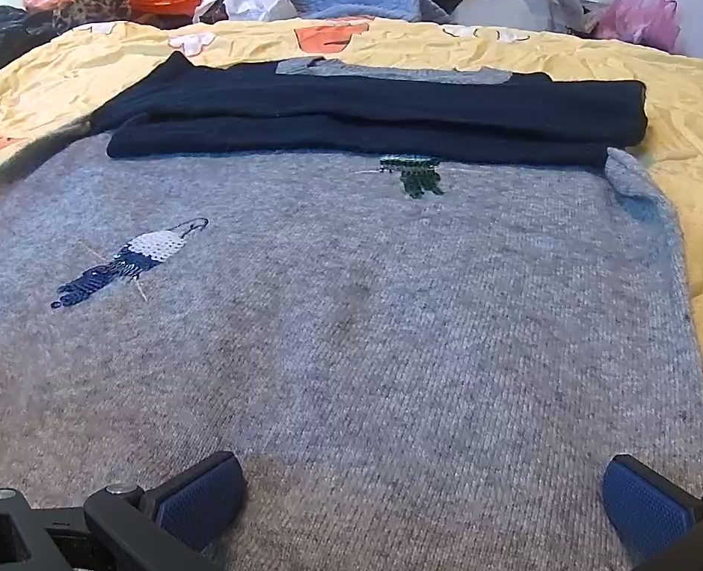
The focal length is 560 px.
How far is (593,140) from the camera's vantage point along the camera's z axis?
11.87 inches

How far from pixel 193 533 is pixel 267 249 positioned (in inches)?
5.71

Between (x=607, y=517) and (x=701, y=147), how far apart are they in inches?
12.63

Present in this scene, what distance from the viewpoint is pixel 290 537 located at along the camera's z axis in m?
0.126

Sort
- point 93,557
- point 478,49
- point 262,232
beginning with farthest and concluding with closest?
point 478,49, point 262,232, point 93,557

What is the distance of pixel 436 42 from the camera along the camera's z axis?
1.767 feet

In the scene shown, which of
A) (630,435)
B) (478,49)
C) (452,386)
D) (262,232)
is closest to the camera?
(630,435)

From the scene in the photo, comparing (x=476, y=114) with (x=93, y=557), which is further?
(x=476, y=114)

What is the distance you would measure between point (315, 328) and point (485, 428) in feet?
0.226

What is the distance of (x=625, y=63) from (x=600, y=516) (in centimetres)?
51.3

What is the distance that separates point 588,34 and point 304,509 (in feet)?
6.802

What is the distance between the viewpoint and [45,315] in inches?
8.26

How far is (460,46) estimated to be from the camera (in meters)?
0.529

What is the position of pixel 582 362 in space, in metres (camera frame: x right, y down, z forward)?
(0.074, 0.024, 0.168)

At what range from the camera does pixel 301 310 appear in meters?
0.198

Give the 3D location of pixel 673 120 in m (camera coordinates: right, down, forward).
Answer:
(0.248, -0.137, 0.374)

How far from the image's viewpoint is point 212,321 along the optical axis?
0.195m

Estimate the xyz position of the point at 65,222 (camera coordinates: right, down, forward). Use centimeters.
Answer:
(-15.7, -3.6, 27.6)

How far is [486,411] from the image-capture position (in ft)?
0.507

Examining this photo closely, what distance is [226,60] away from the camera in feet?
1.790

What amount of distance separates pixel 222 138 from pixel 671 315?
0.875 ft

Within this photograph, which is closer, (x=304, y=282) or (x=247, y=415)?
(x=247, y=415)

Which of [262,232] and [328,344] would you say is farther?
[262,232]
